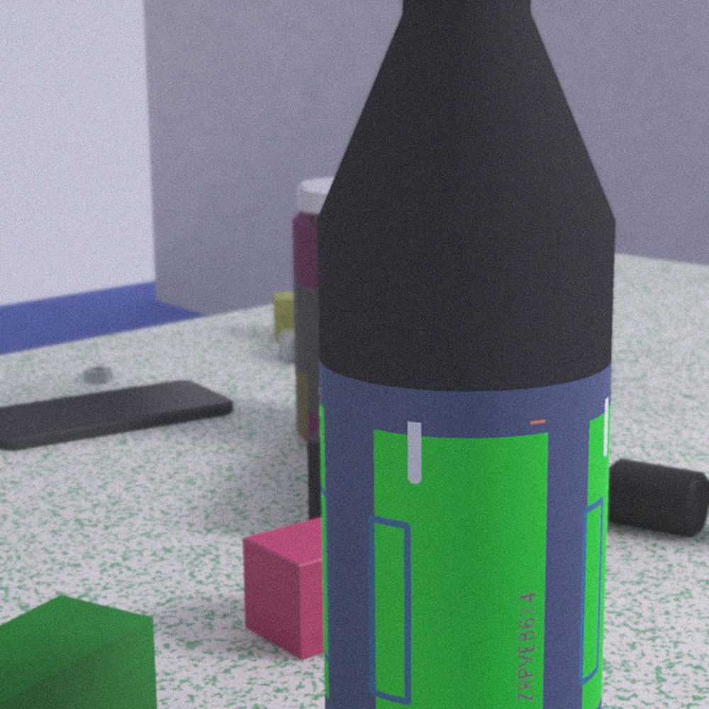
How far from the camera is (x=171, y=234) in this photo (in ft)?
18.877

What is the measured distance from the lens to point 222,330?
1.129m

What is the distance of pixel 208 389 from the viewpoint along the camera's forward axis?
0.918 metres

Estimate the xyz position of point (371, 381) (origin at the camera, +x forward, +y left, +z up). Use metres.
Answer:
(0.354, -0.004, -0.007)

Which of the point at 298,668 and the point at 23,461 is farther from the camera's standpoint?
the point at 23,461

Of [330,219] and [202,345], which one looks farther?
[202,345]

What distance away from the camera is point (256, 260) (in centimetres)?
528.2

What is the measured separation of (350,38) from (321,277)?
4.390 m

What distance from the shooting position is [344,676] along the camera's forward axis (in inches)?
14.98

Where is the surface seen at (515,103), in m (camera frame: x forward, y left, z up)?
(0.344, -0.038, 0.059)

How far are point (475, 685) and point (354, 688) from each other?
0.112 feet

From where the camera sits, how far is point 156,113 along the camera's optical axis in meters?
5.709

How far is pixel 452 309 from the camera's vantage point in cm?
34.1

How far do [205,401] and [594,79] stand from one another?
3121mm

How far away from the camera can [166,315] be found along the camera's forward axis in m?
5.616

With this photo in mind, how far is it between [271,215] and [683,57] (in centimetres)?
193.2

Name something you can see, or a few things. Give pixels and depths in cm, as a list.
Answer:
- nut (98,375): 96.7 cm

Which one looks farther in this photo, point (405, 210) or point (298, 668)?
point (298, 668)
